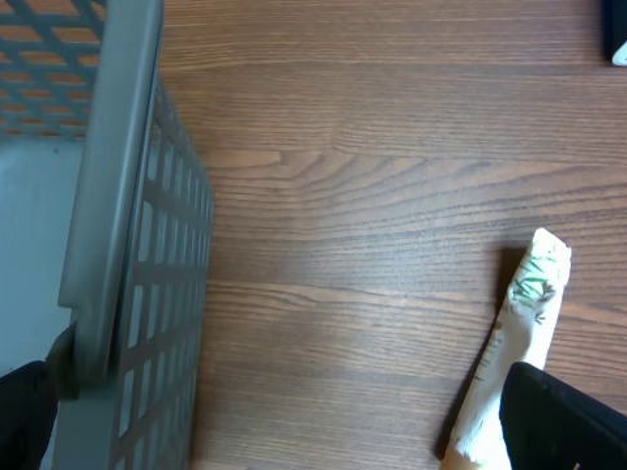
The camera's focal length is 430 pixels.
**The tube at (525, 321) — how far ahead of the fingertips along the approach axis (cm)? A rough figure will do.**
about 19 centimetres

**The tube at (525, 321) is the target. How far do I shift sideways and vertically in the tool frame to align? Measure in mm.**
right by 196 millimetres / down by 130 millimetres

